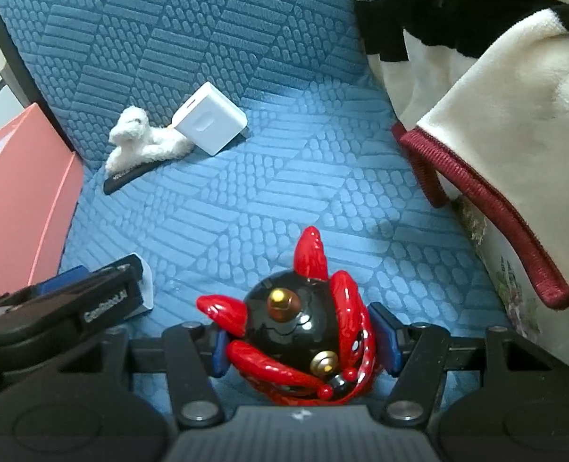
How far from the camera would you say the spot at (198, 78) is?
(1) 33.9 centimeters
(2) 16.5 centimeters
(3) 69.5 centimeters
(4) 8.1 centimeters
1
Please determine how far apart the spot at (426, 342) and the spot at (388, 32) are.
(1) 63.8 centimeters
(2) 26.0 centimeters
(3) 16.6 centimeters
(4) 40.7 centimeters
2
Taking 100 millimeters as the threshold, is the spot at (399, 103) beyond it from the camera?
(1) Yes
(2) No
1
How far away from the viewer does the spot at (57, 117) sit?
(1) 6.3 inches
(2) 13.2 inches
2
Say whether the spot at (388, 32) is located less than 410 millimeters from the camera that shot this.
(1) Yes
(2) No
1
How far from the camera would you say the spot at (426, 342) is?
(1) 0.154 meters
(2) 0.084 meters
2
